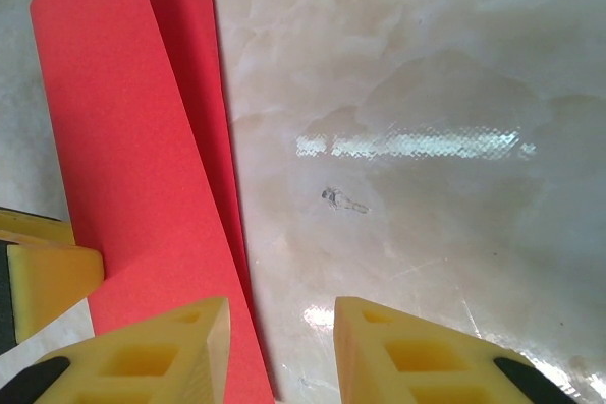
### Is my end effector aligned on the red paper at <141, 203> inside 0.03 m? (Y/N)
N.

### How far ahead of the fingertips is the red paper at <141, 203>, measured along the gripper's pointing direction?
7.4 cm.

